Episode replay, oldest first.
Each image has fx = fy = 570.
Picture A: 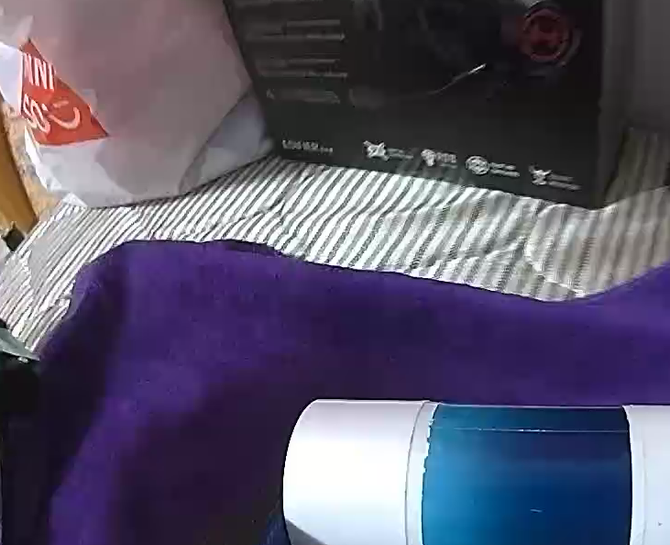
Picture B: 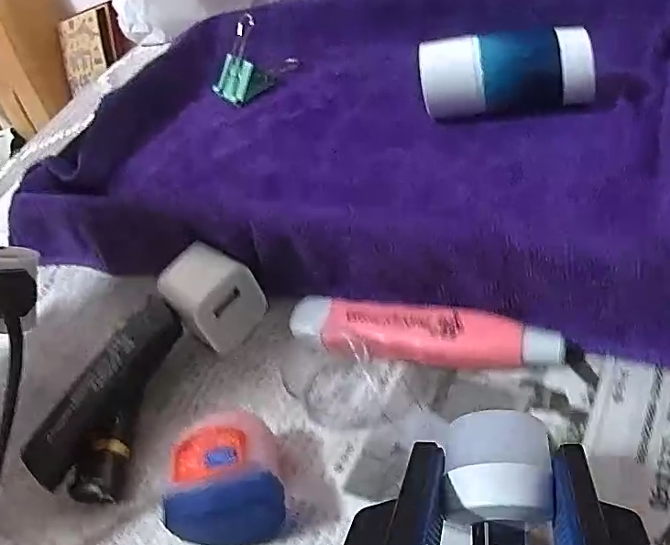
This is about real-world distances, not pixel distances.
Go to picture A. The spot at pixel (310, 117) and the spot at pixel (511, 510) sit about 29 centimeters from each other.
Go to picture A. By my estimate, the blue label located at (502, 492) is 8 centimeters from the camera.
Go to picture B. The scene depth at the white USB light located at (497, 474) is 10 centimeters.
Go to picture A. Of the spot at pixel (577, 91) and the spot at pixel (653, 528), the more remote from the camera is the spot at pixel (577, 91).
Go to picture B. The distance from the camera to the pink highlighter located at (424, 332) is 17 centimeters.
